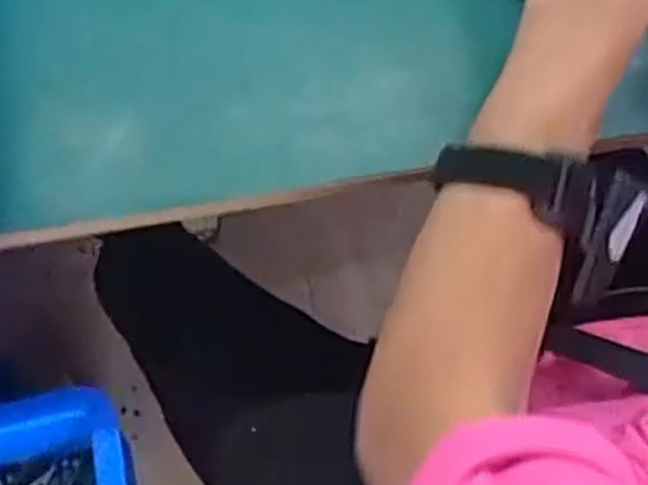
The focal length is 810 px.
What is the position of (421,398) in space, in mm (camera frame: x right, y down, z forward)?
(38, 61, 355)

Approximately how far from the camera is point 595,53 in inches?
14.73

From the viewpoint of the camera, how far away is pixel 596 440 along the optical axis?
0.297 metres

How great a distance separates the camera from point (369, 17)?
27.51 inches

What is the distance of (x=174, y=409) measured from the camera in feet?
1.953

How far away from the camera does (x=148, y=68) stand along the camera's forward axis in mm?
663

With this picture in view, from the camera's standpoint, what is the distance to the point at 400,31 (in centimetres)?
71.4

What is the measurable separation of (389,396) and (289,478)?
0.691 ft

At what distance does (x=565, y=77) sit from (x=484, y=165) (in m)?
0.054

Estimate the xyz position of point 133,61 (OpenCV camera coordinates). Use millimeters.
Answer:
(-161, -153, 652)

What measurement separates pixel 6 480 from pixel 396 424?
0.405 m

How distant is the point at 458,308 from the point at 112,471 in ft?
0.965

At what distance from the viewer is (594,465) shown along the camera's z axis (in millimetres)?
283

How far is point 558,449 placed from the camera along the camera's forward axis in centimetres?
28.8

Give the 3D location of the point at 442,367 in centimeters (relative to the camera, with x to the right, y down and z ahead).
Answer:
(4.7, 4.8, 35.5)

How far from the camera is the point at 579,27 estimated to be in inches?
14.79

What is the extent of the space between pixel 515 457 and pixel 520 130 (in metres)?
0.153
